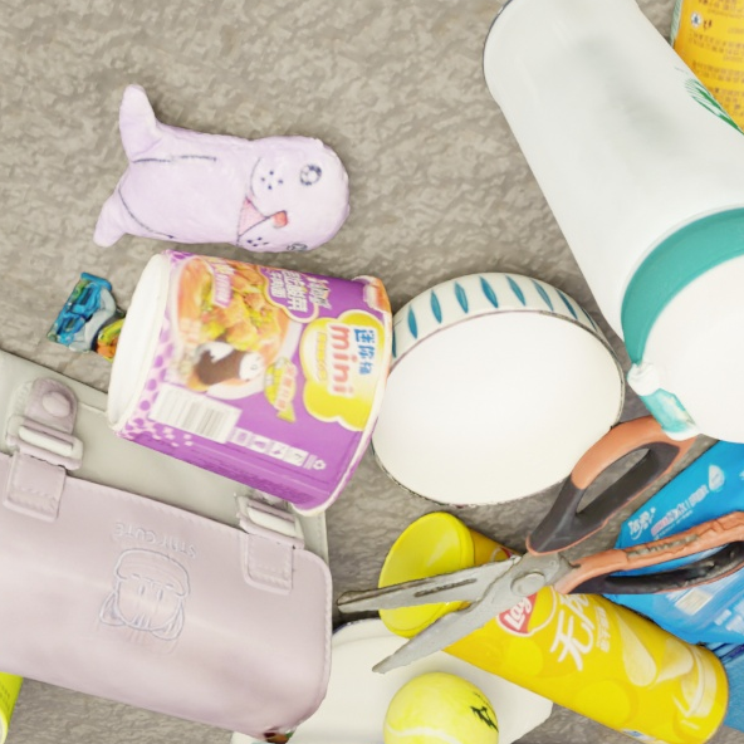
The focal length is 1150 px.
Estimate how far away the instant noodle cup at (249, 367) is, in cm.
50.8
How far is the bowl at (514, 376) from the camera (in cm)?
54.1
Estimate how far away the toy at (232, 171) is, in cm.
49.1
